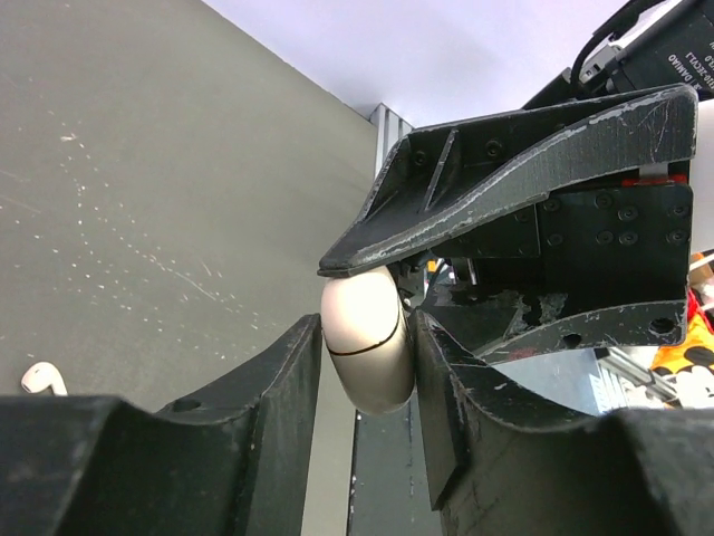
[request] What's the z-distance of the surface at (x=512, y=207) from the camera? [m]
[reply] I'd say 0.141 m.
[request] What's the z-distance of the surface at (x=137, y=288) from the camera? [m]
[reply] I'd say 0.331 m.
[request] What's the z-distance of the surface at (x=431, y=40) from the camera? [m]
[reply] I'd say 0.661 m.
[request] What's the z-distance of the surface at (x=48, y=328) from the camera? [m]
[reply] I'd say 0.281 m.
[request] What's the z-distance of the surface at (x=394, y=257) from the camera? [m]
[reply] I'd say 0.134 m.
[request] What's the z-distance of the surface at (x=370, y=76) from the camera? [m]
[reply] I'd say 0.706 m.
